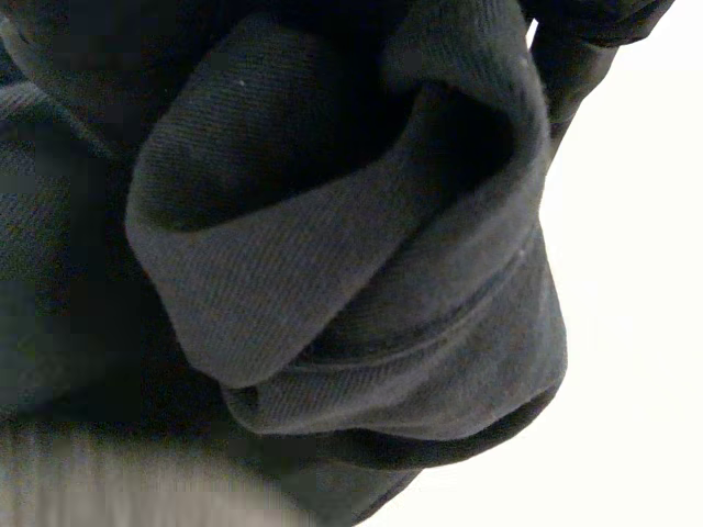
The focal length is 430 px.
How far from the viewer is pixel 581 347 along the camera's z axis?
0.36m
